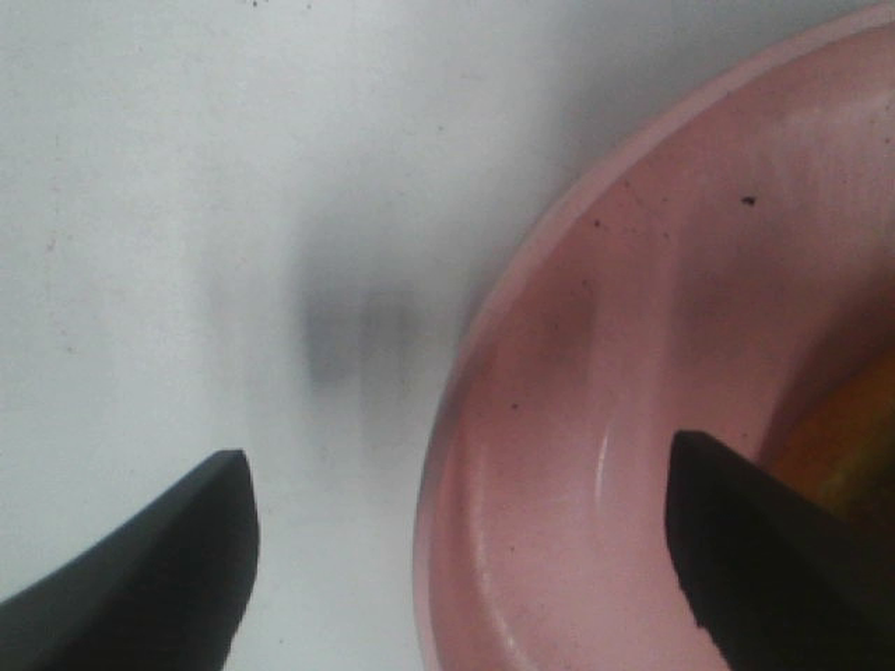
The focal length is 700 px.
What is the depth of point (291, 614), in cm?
16.0
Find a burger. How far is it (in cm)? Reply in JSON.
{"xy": [856, 427], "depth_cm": 14.5}
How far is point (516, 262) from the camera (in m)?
0.14
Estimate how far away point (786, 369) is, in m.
0.15
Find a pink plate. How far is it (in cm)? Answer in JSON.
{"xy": [588, 460], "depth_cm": 16.0}
